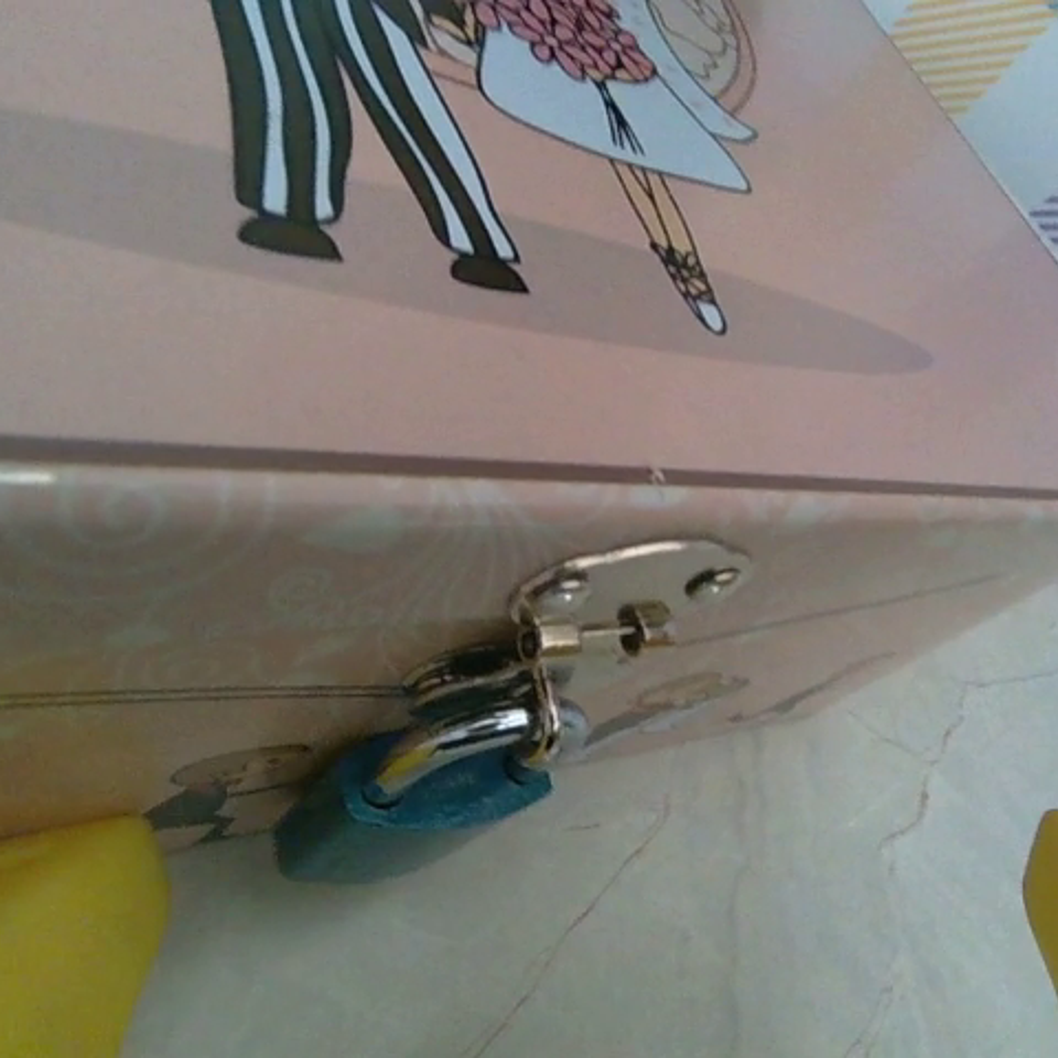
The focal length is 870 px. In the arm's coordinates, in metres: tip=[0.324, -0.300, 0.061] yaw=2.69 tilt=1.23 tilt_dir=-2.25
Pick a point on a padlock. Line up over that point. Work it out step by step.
Padlock: pixel (406, 807)
Spot straight below the gripper: (432, 951)
Gap right in the image ≈ -0.020 m
Gap up in the image ≈ 0.004 m
Image right, in the arm's axes = (cos(yaw), sin(yaw)) = (cos(2.69), sin(2.69)) = (-0.900, 0.436)
Image up, in the arm's axes = (-sin(yaw), cos(yaw)) = (-0.436, -0.900)
Move = gap right · image right + gap up · image up = -0.020 · (-0.900, 0.436) + 0.004 · (-0.436, -0.900) = (0.016, -0.012) m
Goal = tip + move = (0.324, -0.300) + (0.016, -0.012) = (0.340, -0.312) m
Length of the move = √(0.016² + (-0.012)²) = 0.02000 m
Lined up to begin with (within 0.02 m)? 0.02000 ≥ 0.02, so no
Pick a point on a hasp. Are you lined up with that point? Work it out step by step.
Hasp: pixel (633, 583)
Spot straight below the gripper: (432, 951)
Gap right in the image ≈ -0.015 m (as if seen from straight overhead; perspective puts the point's pixel right of the landing spot)
Gap up in the image ≈ 0.012 m
Image right, in the arm's axes = (cos(yaw), sin(yaw)) = (cos(2.69), sin(2.69)) = (-0.900, 0.436)
Image up, in the arm's axes = (-sin(yaw), cos(yaw)) = (-0.436, -0.900)
Move = gap right · image right + gap up · image up = -0.015 · (-0.900, 0.436) + 0.012 · (-0.436, -0.900) = (0.008, -0.017) m
Goal = tip + move = (0.324, -0.300) + (0.008, -0.017) = (0.332, -0.317) m
Length of the move = √(0.008² + (-0.017)²) = 0.019 m
Lined up (within 0.02 m)? 0.019 < 0.02, so yes
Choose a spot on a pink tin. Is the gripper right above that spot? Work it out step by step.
Pink tin: pixel (556, 397)
Spot straight below the gripper: (432, 951)
Gap right in the image ≈ -0.028 m (as if seen from straight overhead; perspective puts the point's pixel right of the landing spot)
Gap up in the image ≈ 0.017 m
Image right, in the arm's axes = (cos(yaw), sin(yaw)) = (cos(2.69), sin(2.69)) = (-0.900, 0.436)
Image up, in the arm's axes = (-sin(yaw), cos(yaw)) = (-0.436, -0.900)
Move = gap right · image right + gap up · image up = -0.028 · (-0.900, 0.436) + 0.017 · (-0.436, -0.900) = (0.018, -0.028) m
Goal = tip + move = (0.324, -0.300) + (0.018, -0.028) = (0.342, -0.328) m
Length of the move = √(0.018² + (-0.028)²) = 0.033 m
Lined up (within 0.02 m)? 0.033 ≥ 0.02, so no
